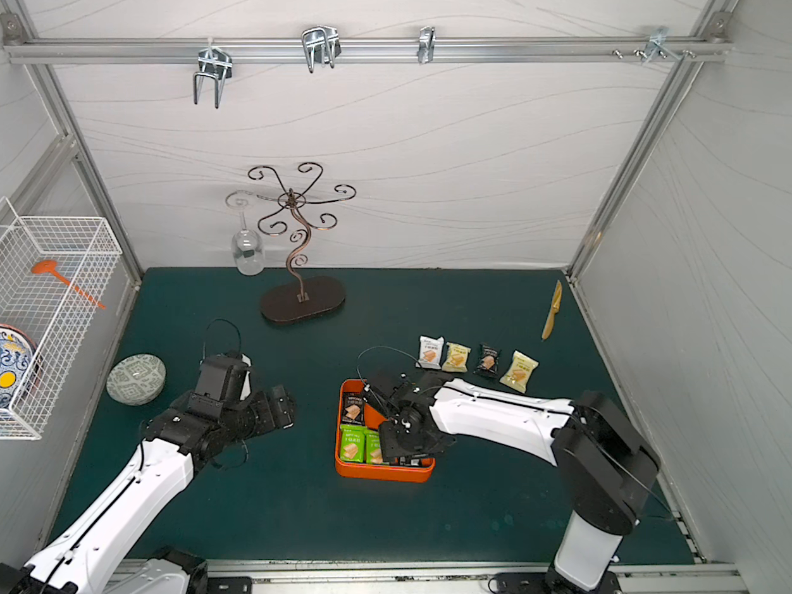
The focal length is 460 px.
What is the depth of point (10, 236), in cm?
74.6
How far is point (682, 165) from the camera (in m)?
0.90
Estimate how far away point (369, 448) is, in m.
0.89
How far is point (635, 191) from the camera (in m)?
1.04
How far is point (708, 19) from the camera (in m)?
0.79
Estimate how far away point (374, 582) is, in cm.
77.5
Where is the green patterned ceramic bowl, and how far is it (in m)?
(135, 379), 1.002 m
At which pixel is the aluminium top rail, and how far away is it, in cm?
(14, 50), 78.9 cm
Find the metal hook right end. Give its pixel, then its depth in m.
(658, 42), 0.779 m
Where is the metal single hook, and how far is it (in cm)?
(426, 49), 79.8 cm
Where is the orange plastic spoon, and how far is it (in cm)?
(46, 267), 79.4 cm
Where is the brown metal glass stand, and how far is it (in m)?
(295, 303), 1.149 m
